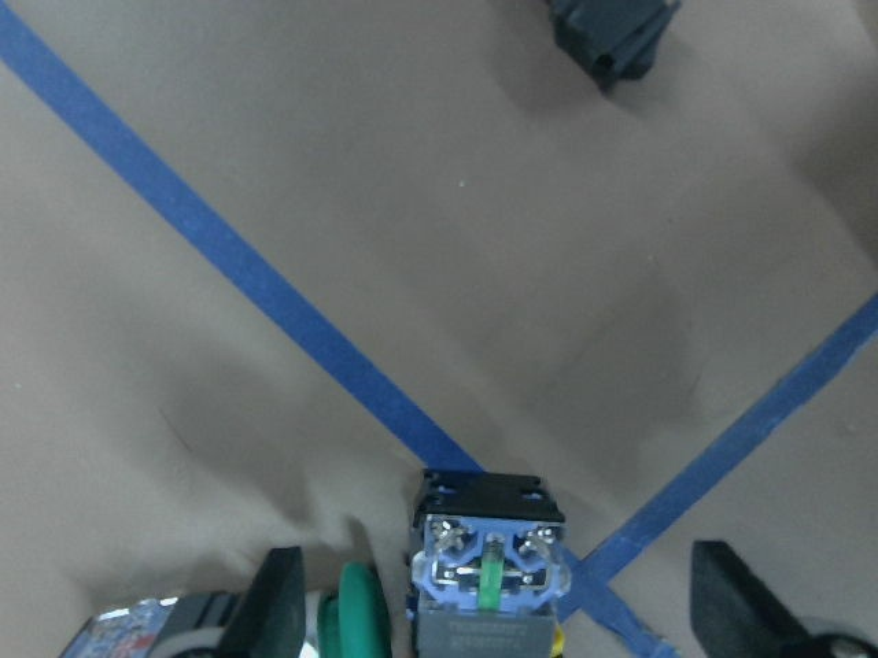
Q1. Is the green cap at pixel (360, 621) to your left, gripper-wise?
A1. Yes.

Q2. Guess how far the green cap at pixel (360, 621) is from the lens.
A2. Around 6.0 inches.

